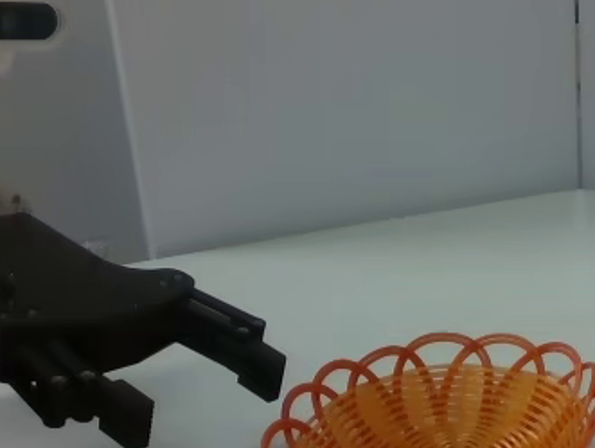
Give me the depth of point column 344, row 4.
90.5 centimetres
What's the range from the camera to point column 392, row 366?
58.0 centimetres
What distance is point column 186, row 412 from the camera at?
55.0 centimetres
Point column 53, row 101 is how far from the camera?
113.3 centimetres
